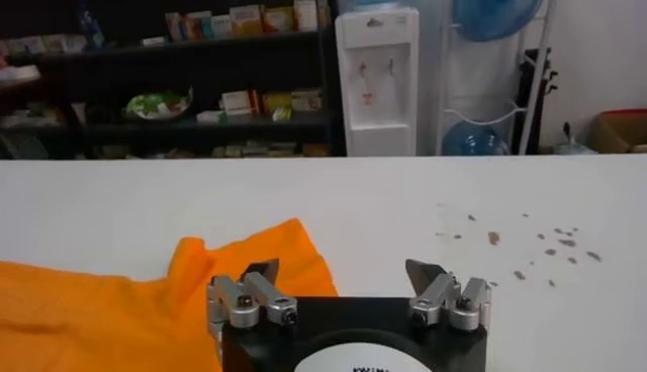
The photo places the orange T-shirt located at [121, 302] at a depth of 0.3 m.
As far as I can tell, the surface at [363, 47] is 1.2 m from the camera.
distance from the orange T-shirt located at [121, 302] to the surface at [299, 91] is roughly 1.5 m
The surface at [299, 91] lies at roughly 1.6 m from the camera.
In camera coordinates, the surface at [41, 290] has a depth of 0.3 m.
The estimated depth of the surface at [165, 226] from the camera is 0.4 m.
